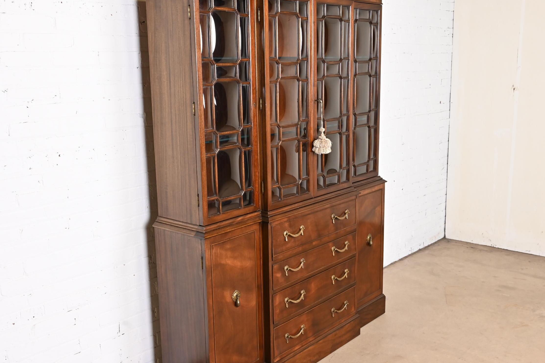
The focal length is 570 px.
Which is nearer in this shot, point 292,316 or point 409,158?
point 292,316

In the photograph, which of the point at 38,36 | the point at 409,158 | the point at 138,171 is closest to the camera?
the point at 38,36

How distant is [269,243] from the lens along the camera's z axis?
290cm

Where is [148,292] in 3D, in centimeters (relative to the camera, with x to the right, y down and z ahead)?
(-65, 58, 299)

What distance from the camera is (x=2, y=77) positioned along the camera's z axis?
2328 mm

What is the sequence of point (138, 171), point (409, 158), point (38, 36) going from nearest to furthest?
point (38, 36), point (138, 171), point (409, 158)

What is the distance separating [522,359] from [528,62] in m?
2.73

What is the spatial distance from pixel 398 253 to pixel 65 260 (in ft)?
10.2

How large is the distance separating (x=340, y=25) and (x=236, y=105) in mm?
925

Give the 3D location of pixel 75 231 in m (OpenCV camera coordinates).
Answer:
(-0.90, 0.23, 2.65)

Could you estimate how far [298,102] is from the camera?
9.89 feet

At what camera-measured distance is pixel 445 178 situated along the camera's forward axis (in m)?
5.49

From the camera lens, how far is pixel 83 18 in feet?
8.46

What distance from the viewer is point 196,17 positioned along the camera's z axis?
8.03ft

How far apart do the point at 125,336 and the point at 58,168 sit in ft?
3.07

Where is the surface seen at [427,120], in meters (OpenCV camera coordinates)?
(1.39, -0.54, 5.10)

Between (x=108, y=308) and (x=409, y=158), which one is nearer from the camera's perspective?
(x=108, y=308)

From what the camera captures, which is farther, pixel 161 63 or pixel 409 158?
pixel 409 158

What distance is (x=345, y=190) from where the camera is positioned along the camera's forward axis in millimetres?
3411

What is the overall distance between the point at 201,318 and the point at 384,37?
2728 mm

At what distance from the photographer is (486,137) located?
205 inches

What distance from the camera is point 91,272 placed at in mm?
2733

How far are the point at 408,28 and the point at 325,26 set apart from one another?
1808 mm
